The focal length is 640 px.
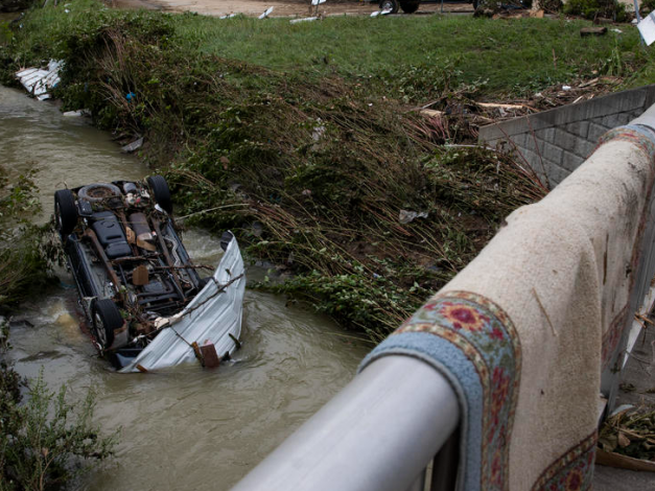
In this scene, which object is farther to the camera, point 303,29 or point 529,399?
point 303,29

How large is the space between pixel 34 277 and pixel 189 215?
2.22 meters

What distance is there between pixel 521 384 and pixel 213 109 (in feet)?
35.3

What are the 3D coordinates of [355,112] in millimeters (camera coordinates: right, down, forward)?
(441, -2097, 10064)

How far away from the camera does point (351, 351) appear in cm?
678

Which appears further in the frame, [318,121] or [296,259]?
[318,121]

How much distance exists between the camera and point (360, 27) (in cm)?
1706

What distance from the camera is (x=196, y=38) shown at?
16180 millimetres

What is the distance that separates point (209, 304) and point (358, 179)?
3.19 meters

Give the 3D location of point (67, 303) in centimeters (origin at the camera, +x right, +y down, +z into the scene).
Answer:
(-318, 71, 768)

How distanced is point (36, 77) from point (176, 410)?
43.7 feet

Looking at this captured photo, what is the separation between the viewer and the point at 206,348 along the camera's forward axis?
19.9 ft

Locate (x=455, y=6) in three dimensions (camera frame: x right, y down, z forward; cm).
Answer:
(420, -782, 2107)

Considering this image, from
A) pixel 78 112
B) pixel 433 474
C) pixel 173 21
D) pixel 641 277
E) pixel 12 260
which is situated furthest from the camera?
pixel 173 21

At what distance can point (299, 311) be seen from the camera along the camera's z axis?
295 inches

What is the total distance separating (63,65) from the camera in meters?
14.9

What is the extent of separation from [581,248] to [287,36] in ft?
52.0

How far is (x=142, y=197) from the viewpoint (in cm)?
774

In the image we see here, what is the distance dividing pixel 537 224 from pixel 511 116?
31.0 ft

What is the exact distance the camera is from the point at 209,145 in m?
10.4

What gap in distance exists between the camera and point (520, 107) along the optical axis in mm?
10662

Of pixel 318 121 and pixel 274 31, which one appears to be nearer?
pixel 318 121

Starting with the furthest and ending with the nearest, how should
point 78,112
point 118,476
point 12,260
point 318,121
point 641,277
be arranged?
point 78,112 → point 318,121 → point 12,260 → point 118,476 → point 641,277
